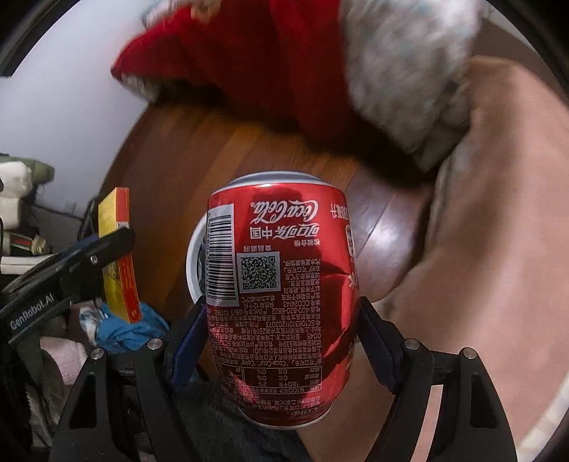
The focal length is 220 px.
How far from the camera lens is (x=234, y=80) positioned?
51.2 centimetres

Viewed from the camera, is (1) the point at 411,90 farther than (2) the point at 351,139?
No

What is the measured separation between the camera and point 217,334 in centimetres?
8.8

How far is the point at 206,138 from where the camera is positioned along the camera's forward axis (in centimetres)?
82.2

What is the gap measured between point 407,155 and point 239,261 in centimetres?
64.6

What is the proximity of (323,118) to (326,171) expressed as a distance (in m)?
0.170

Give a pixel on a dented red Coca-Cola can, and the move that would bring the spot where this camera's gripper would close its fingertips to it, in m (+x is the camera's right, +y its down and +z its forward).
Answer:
(281,284), offset (-0.002, -0.020, -0.046)

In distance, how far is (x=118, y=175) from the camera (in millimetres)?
1089

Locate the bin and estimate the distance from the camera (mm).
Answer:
(192,256), 394 mm

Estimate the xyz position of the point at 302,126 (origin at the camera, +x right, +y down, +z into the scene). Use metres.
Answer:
(0.057, -0.338, 0.579)

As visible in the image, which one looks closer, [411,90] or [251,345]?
[251,345]

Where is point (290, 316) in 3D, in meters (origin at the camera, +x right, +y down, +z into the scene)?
(0.003, 0.029, 0.082)

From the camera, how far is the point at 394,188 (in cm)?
54.0

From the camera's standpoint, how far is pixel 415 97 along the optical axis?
0.258 meters

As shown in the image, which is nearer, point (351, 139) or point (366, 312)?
point (366, 312)

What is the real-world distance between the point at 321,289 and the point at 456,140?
482mm

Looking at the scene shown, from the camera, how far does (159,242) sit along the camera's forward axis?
2.675 ft

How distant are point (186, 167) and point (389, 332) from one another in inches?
37.29

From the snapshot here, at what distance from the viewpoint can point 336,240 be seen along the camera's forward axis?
0.090 m
